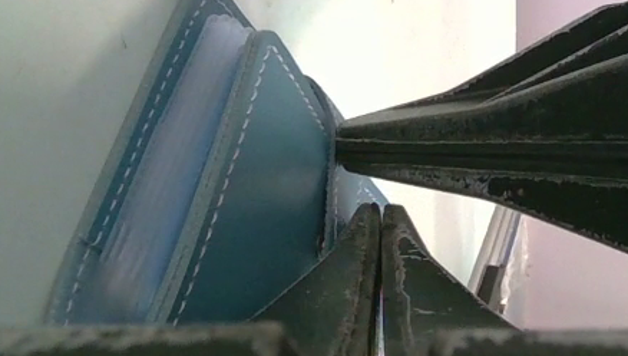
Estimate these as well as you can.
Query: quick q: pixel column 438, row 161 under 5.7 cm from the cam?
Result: No.
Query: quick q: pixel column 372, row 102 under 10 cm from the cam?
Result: No.
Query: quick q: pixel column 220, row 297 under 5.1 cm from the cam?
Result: No.
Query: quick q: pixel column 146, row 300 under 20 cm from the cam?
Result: Yes.
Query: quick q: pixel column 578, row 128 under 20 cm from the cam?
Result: Yes.
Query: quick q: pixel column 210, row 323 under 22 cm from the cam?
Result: Yes.
